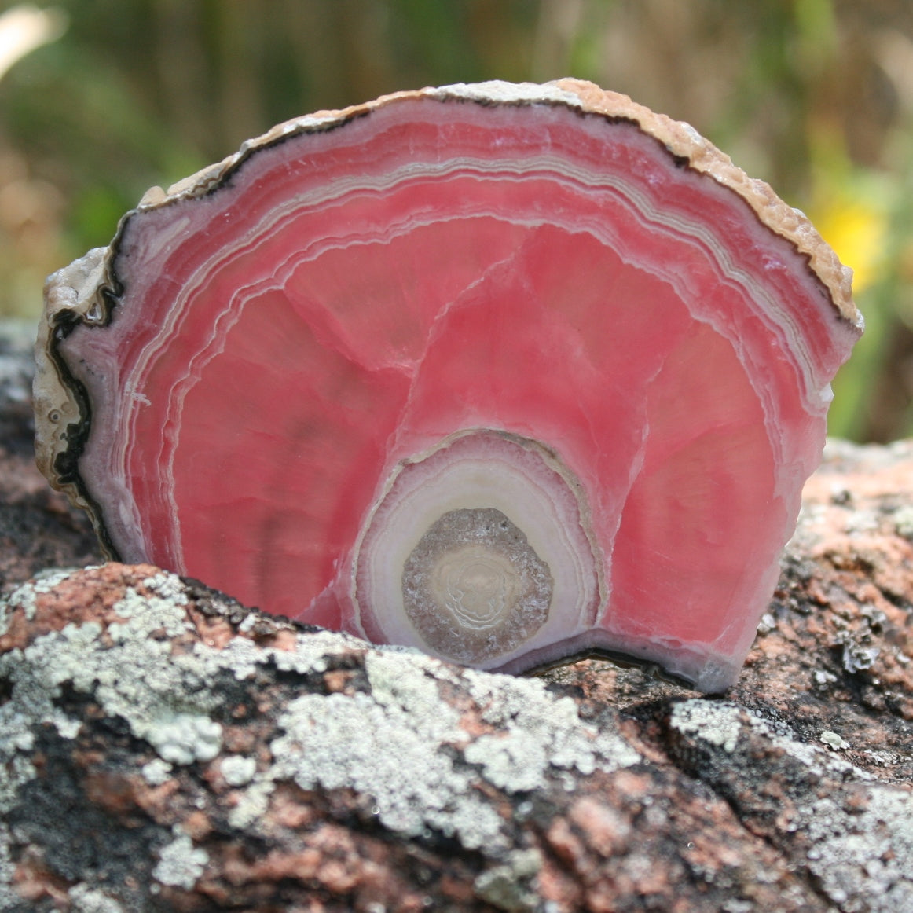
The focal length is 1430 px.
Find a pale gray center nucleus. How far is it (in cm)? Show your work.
Position in the image: (475, 586)
Edge pixels: (457, 511), (492, 655)
Size in the image = sqrt((492 - 457)^2 + (655 - 511)^2) = 148 px
True size: about 1.6 cm
Distance = focal length * true size / size in the image = 1430 * 1.6 / 148 = 15.5 cm
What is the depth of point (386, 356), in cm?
14.5
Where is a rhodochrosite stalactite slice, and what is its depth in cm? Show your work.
Position in the image: (457, 381)
Edge pixels: (42, 361), (828, 394)
Size in the image = sqrt((828 - 42)^2 + (394 - 361)^2) = 787 px
True size: about 8.0 cm
Distance = focal length * true size / size in the image = 1430 * 8.0 / 787 = 14.5 cm
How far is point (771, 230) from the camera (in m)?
0.137
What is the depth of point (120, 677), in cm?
13.1
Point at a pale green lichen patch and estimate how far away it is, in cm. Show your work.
Position in the image: (424, 723)
Edge pixels: (274, 742), (638, 756)
Size in the image = sqrt((638 - 274)^2 + (756 - 742)^2) = 364 px
True size: about 3.3 cm
Distance = focal length * true size / size in the image = 1430 * 3.3 / 364 = 13.0 cm
